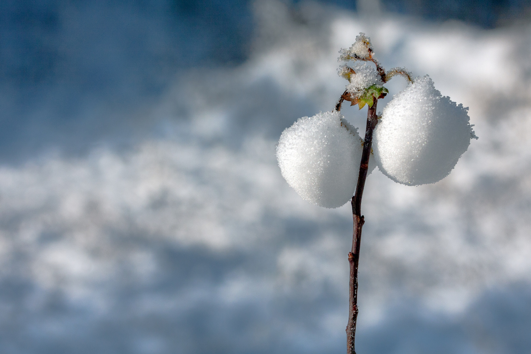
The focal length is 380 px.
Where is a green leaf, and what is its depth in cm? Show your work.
Position in the image: (370, 95)
Endpoints: (357, 103), (385, 87)
Span in the image = √((385 - 357)² + (103 - 87)²) = 32 px
Actual span ≈ 1.4 cm
Distance from the camera = focal length × actual span / span in the image = 380 × 1.4 / 32 = 16.6 cm
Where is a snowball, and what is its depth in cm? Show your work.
Position in the image: (420, 135)
Endpoints: (396, 180), (442, 96)
Span in the image = √((442 - 396)² + (180 - 96)²) = 96 px
Actual span ≈ 4.1 cm
Distance from the camera = focal length × actual span / span in the image = 380 × 4.1 / 96 = 16.2 cm
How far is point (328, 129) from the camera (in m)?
0.18
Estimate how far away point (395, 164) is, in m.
0.17
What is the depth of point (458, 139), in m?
0.17
